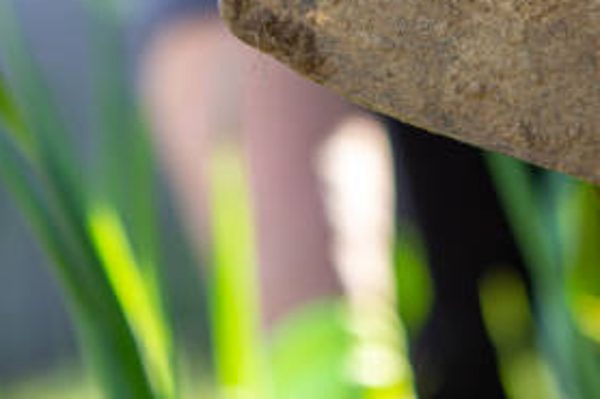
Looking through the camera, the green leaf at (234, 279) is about 91 centimeters away.
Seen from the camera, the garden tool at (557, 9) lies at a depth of 64 centimeters.
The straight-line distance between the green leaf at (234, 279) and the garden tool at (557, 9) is 32 centimeters.
